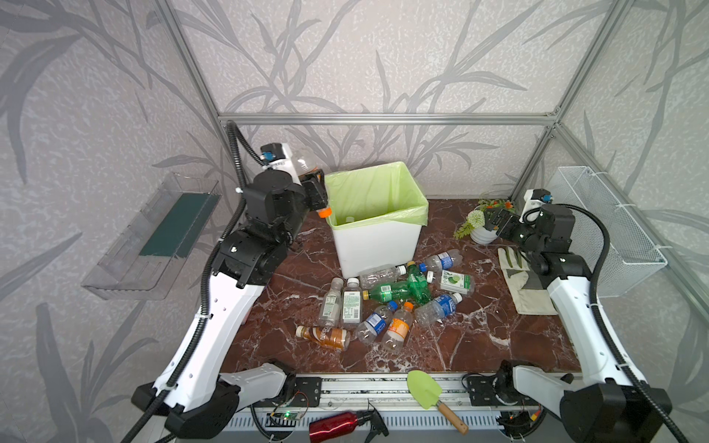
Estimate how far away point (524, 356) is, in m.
0.81
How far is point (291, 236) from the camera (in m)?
0.46
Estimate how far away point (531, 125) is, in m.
1.02
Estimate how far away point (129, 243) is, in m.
0.64
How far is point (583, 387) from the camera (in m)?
0.40
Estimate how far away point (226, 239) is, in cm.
40.9
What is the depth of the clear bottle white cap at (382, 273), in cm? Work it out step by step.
Actual span: about 17.4 cm
Edges: (359, 280), (406, 266)
Span in the image = sqrt((406 - 359)^2 + (280 - 266)^2) = 49 px
Focal length: about 270 px
Distance from the camera = focal length * actual span / span in the image = 270 * 17.4 / 49 = 95.9 cm
